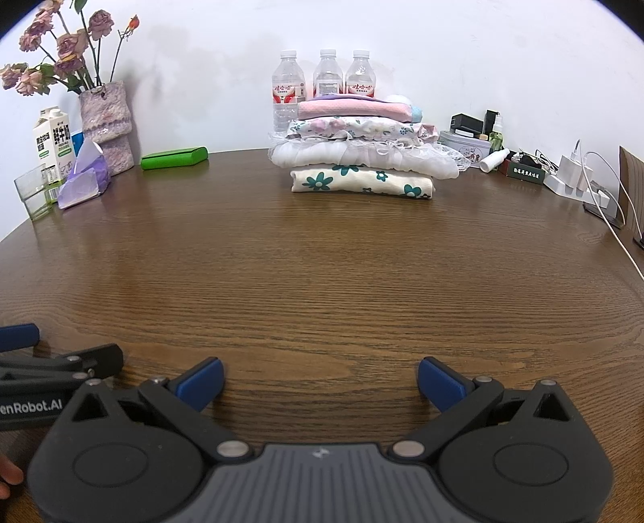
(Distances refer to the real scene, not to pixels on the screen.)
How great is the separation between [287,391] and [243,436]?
0.107ft

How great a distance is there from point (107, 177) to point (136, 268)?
1.340 ft

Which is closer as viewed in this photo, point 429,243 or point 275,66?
point 429,243

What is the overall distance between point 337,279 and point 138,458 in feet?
0.606

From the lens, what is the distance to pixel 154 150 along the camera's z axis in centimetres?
61.2

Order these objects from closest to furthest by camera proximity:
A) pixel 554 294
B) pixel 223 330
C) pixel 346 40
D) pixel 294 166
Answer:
pixel 223 330, pixel 554 294, pixel 294 166, pixel 346 40

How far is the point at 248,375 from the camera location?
0.496 feet

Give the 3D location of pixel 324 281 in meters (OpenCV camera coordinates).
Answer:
(0.001, -0.005, 0.216)

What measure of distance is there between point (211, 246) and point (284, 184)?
0.174 meters

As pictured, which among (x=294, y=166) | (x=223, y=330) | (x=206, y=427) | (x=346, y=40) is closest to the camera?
(x=206, y=427)

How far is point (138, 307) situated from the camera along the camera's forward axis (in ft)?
0.628

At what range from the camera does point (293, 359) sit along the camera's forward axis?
6.32 inches

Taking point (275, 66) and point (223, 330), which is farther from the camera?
point (275, 66)

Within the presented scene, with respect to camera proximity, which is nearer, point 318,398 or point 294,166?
point 318,398

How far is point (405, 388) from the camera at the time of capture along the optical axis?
14.4 centimetres

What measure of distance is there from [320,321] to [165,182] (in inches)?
16.76

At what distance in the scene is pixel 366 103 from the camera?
0.286 metres

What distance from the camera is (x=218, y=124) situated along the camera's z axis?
0.578m

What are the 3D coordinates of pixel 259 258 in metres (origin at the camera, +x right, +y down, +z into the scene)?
(-0.051, -0.024, 0.240)

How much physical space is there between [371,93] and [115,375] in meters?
0.598

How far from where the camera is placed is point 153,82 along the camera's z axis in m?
0.502

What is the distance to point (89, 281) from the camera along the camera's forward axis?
218 millimetres

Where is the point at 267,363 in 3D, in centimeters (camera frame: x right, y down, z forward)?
(-3.0, 4.1, 15.7)
